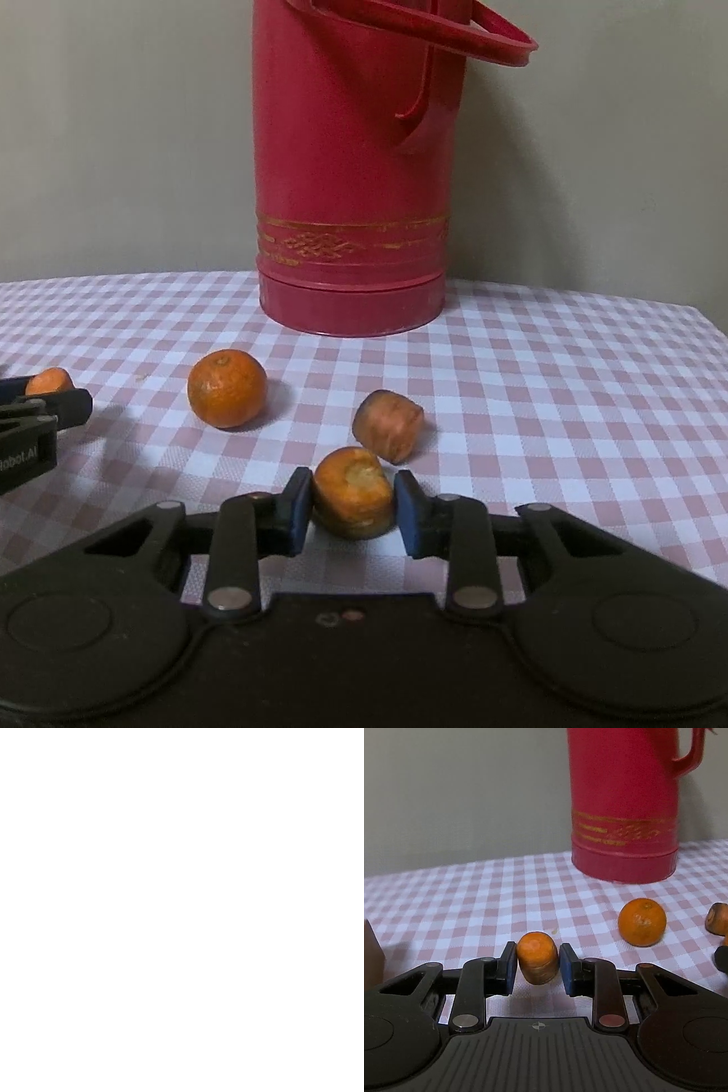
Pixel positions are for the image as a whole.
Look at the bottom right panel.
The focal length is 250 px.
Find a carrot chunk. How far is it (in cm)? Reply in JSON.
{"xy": [538, 961], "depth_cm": 13.7}
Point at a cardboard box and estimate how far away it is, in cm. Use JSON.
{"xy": [365, 955], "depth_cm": 16.0}
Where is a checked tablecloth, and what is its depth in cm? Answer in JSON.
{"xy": [472, 898], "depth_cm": 29.2}
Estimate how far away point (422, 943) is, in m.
0.225
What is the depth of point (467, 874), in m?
0.350
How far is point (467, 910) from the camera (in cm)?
27.2
